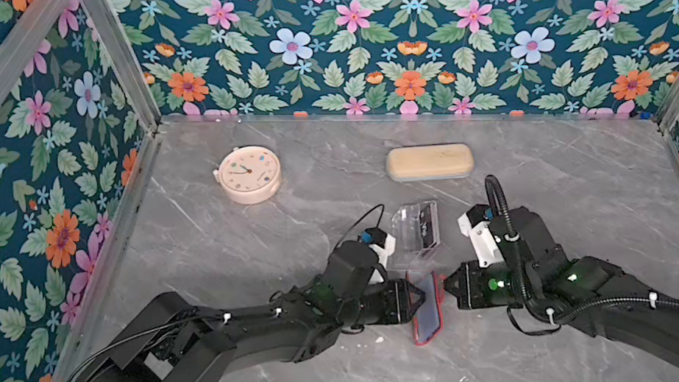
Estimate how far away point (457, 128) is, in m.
1.23
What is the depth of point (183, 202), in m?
1.09
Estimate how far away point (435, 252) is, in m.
0.96
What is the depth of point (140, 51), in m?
1.14
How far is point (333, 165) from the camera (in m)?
1.15
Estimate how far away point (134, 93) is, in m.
1.19
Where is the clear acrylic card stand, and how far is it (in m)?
(419, 222), 0.998 m
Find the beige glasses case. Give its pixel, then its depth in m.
(405, 162), 1.103 m
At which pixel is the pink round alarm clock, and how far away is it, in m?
(251, 174), 1.106 m
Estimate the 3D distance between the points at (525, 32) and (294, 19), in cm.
46.9
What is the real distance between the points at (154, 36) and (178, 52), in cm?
5.6
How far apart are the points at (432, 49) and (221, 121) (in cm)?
51.5
